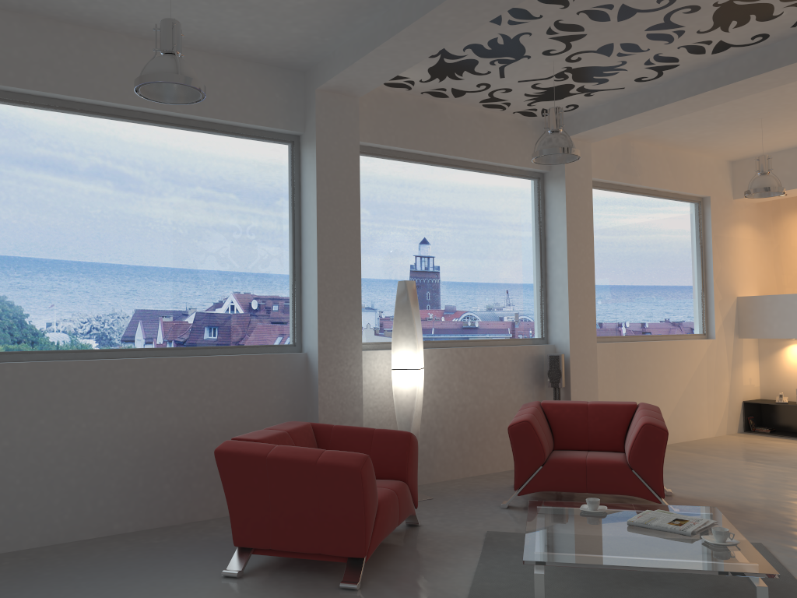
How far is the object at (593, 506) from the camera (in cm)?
405.3
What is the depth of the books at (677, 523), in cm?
373.9
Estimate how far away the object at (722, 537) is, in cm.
342.3
